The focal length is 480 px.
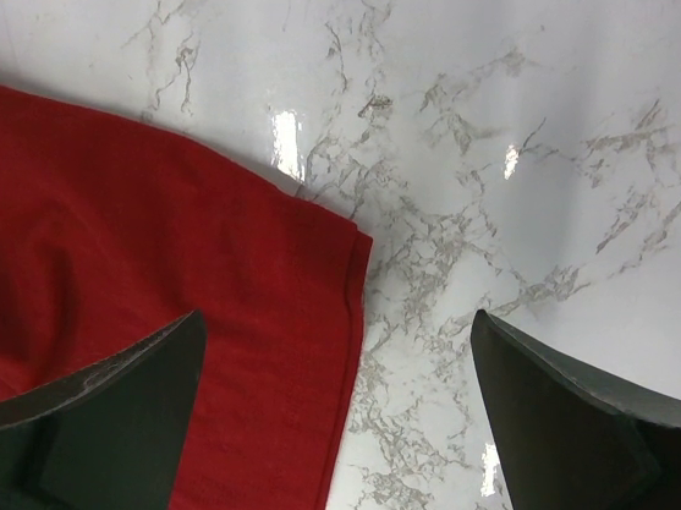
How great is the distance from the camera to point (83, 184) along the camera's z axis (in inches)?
7.65

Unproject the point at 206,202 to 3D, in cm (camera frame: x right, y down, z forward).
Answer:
(-5.5, -2.1, 19.4)

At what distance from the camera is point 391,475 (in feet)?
0.748

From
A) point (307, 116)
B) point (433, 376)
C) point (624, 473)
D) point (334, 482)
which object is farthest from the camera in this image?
point (334, 482)

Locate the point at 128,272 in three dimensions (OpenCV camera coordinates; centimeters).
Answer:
(-8.9, 0.7, 20.0)

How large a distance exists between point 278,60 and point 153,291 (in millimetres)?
108

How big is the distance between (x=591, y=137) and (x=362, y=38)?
0.287 ft

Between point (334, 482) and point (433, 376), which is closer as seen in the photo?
point (433, 376)

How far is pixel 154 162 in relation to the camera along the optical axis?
0.639ft

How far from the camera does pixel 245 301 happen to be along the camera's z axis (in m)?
0.203

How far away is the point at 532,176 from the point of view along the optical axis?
0.565ft

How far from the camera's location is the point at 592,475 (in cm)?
7.9

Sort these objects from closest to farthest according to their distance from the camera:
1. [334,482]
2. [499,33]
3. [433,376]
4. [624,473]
[624,473], [499,33], [433,376], [334,482]

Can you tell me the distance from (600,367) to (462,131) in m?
0.108

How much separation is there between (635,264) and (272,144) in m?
0.145

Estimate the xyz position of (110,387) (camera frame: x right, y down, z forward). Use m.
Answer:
(-0.044, 0.025, 0.091)

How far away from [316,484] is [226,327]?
0.313 ft

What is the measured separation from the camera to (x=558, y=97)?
0.163 metres

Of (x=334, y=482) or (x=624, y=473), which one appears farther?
(x=334, y=482)

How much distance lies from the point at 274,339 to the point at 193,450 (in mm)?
91

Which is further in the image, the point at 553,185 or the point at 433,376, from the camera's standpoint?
the point at 433,376

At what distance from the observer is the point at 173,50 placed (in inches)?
7.51

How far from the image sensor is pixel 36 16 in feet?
0.659
